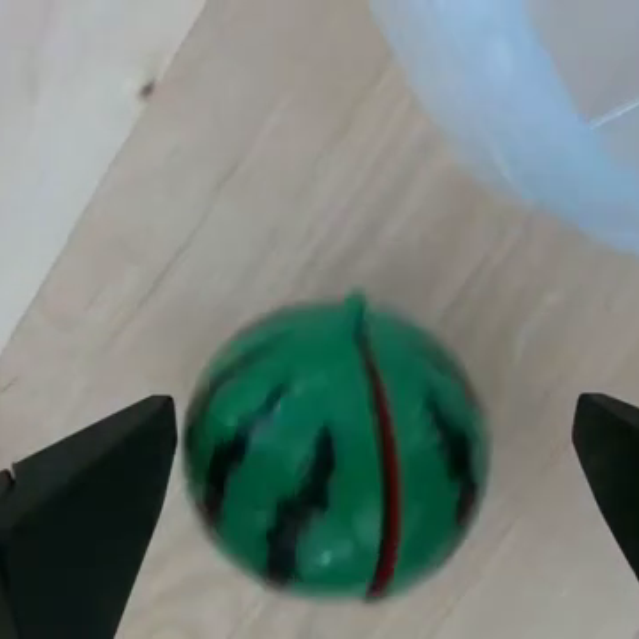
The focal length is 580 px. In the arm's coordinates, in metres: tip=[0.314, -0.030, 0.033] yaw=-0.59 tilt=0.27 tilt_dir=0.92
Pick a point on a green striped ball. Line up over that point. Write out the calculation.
Green striped ball: pixel (336, 442)
Where the gripper would land: (381, 425)
Gap right in the picture ≈ -0.009 m
Gap up in the picture ≈ -0.001 m
Picture right, in the arm's axes = (cos(yaw), sin(yaw)) = (cos(-0.59), sin(-0.59)) = (0.831, -0.556)
Picture up, in the arm's axes = (-sin(yaw), cos(yaw)) = (0.556, 0.831)
Move = gap right * picture right + gap up * picture up = -0.009 * (0.831, -0.556) + (-0.001) * (0.556, 0.831) = (-0.008, 0.004) m
New position = tip + move = (0.314, -0.030) + (-0.008, 0.004) = (0.306, -0.026) m
Distance to move = sqrt((-0.008)^2 + 0.004^2) = 0.009 m
Already lined up (within 0.02 m)? 0.009 < 0.02, so yes
